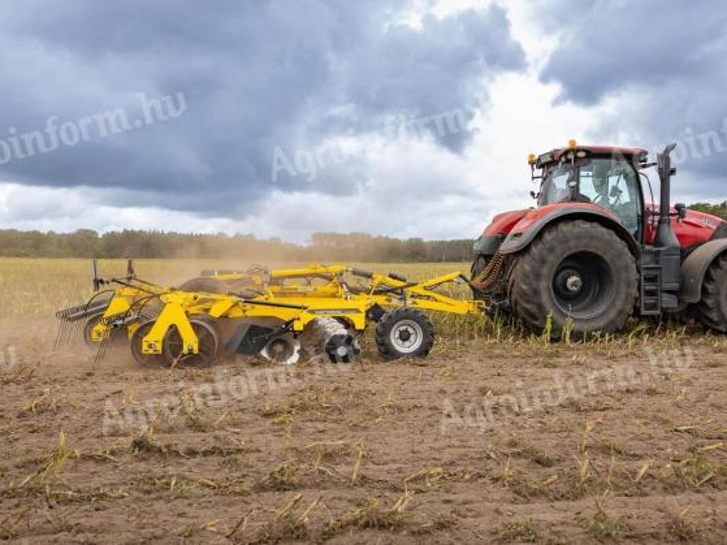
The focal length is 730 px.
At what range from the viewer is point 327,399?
4919 mm

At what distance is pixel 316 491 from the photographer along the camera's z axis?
133 inches

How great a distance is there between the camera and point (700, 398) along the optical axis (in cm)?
492

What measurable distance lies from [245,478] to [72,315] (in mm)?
4227

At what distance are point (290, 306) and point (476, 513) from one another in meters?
3.56

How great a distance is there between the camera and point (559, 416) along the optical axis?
4525 millimetres

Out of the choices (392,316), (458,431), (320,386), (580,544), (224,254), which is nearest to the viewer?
(580,544)

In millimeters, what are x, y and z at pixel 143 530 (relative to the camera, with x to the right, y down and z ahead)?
(-891, 1047, 3016)

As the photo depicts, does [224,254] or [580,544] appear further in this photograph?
[224,254]

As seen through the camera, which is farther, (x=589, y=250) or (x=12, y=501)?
(x=589, y=250)

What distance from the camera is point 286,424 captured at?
174 inches

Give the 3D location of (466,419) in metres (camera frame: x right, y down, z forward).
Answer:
(0.64, 0.91, 4.50)

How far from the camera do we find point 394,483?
3.46 meters

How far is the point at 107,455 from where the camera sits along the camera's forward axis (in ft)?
12.6

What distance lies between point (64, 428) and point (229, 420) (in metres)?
0.97

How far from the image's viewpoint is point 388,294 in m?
7.21

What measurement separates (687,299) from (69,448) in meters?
6.62

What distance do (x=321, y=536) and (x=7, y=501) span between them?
1475mm

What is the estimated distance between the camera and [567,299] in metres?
7.93

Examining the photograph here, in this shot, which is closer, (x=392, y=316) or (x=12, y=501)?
(x=12, y=501)

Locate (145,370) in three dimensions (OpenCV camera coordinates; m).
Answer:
(-1.83, 0.82, 6.21)

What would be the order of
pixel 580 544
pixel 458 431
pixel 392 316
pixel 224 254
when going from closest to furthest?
pixel 580 544, pixel 458 431, pixel 392 316, pixel 224 254

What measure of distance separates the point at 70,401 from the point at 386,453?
7.89 ft
